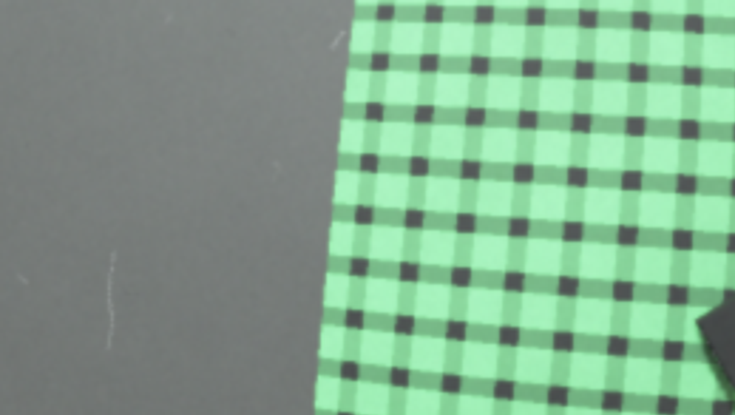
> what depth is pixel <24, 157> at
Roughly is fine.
0.32 meters
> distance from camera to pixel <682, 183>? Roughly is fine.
0.24 meters
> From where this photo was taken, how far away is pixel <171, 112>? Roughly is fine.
0.30 meters
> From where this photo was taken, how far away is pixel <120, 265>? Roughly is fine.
0.30 meters
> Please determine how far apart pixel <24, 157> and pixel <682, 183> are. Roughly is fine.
0.23 meters
